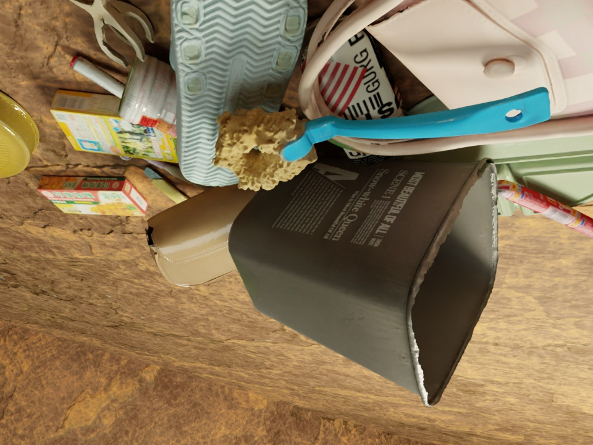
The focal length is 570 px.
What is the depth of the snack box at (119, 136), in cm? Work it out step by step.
Edge pixels: (57, 122), (175, 138)
Real size parallel to the image plane ≈ 14.0 cm
Size in the image = √((175 - 57)² + (138 - 122)²) = 119 px
Distance = focal length · real size / size in the image = 570 · 14.0 / 119 = 67.1 cm
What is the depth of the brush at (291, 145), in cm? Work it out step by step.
Edge pixels: (217, 143), (545, 121)
Real size parallel to the image plane ≈ 24.5 cm
Size in the image = √((545 - 217)² + (143 - 121)²) = 329 px
Distance = focal length · real size / size in the image = 570 · 24.5 / 329 = 42.4 cm
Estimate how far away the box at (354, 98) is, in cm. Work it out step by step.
Edge pixels: (339, 48), (385, 158)
Real size parallel to the image plane ≈ 10.7 cm
Size in the image = √((385 - 339)² + (158 - 48)²) = 119 px
Distance = focal length · real size / size in the image = 570 · 10.7 / 119 = 51.3 cm
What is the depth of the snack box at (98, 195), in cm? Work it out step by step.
Edge pixels: (39, 193), (143, 197)
Real size parallel to the image plane ≈ 16.1 cm
Size in the image = √((143 - 39)² + (197 - 193)²) = 104 px
Distance = focal length · real size / size in the image = 570 · 16.1 / 104 = 88.2 cm
